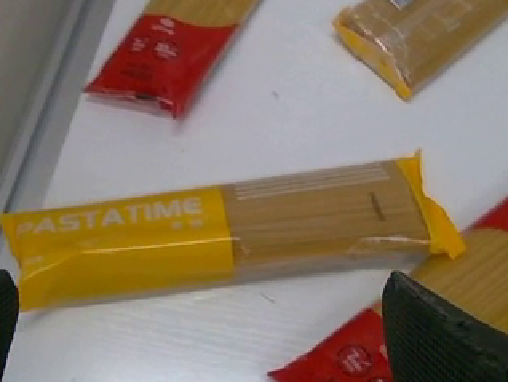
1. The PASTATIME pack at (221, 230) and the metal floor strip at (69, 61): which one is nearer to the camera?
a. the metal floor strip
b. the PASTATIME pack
b
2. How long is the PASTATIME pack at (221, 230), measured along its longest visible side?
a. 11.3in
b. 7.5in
a
